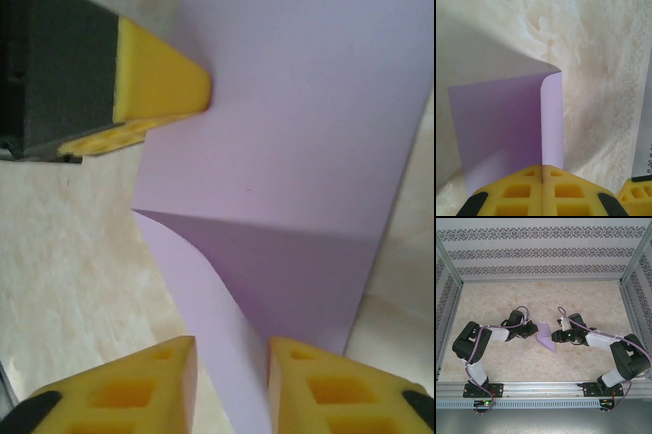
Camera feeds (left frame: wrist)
Operator: Determine the axial distance between the fingertips and the paper at pixel <303, 135>. In cm, please. Tell me briefly.
Robot: Roughly 7.4cm.
Operator: How big is the sideways gap from the hand to the paper at pixel <303, 135>, and which way (cm)? Tell me briefly.
Robot: Around 2.9cm right.
Operator: Work out whether, in its camera frame, the gripper shifts up or down to point straight at the paper at pixel <303, 135>. Tell me briefly.
Robot: Should be up.
